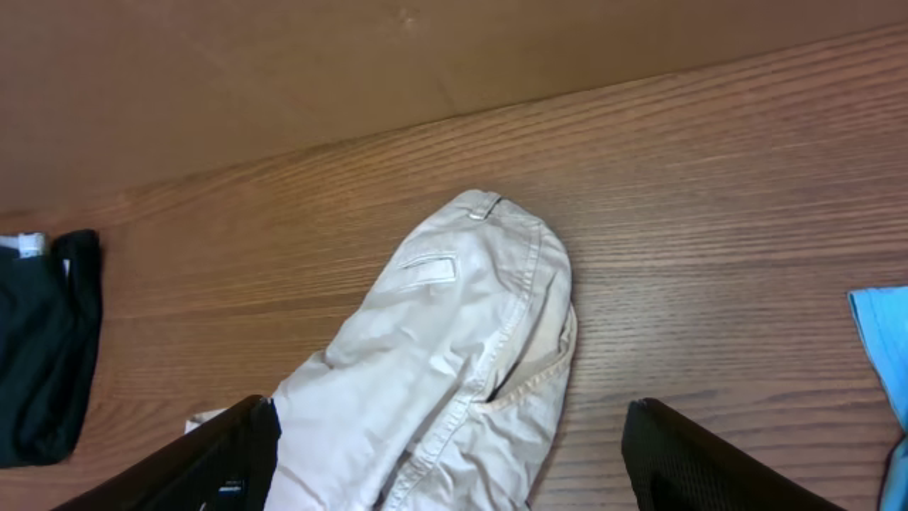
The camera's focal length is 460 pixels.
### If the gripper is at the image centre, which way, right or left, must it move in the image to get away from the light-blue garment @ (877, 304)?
left

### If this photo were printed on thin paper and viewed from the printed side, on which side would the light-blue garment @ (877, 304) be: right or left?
right

